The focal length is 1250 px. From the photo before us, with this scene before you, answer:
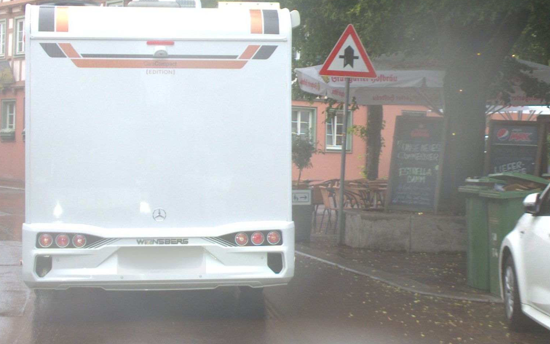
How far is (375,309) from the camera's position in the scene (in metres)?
11.1

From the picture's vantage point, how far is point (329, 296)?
39.5ft

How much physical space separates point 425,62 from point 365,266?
5.58 m

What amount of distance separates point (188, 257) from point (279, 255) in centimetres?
73

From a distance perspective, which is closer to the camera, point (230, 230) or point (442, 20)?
point (230, 230)

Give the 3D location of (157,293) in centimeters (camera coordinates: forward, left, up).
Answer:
(1002, 94, -97)

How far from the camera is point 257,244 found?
1012 centimetres

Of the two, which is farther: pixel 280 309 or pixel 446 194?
pixel 446 194

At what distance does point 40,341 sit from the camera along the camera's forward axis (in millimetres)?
9765

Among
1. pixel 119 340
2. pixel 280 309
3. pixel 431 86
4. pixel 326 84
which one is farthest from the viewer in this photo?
pixel 326 84

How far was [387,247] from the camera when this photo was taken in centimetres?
1651

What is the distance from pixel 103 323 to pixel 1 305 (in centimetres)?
181

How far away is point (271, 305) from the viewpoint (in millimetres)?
11321

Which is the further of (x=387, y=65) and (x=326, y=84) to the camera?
(x=326, y=84)

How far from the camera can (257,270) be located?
33.3 feet

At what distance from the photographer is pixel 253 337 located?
9.96 m

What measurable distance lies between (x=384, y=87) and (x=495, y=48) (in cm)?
207

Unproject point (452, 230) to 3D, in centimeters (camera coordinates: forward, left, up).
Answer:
(1605, -228, -75)

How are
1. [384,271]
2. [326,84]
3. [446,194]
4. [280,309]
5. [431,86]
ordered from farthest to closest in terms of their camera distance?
[326,84] > [431,86] > [446,194] > [384,271] > [280,309]

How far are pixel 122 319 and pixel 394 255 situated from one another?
22.4 feet

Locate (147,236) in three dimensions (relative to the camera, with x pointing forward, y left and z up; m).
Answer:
(9.98, 1.01, -0.51)

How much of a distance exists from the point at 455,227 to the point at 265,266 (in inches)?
251

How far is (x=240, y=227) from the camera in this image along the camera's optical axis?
10141 mm
